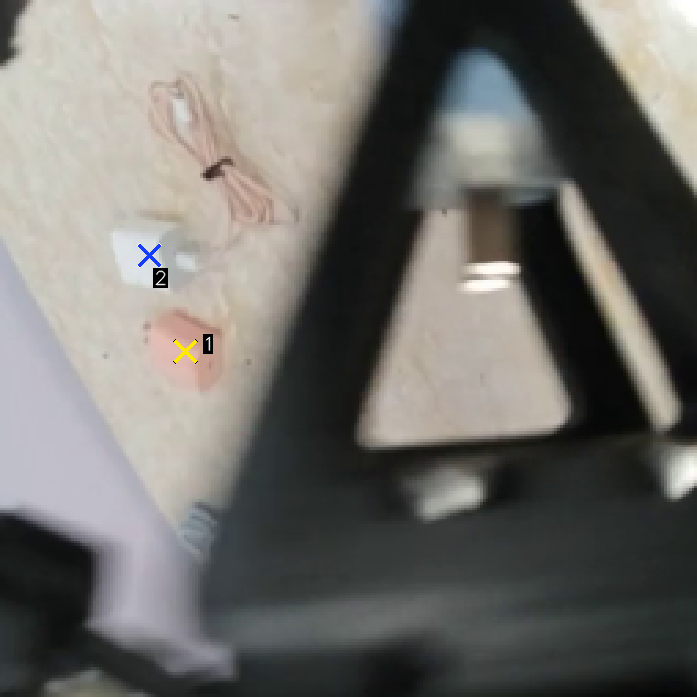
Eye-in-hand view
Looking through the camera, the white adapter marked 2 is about 487 mm away.
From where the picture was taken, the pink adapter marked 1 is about 526 mm away.
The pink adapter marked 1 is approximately 54 mm in width.
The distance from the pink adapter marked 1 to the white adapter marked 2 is 70 mm.
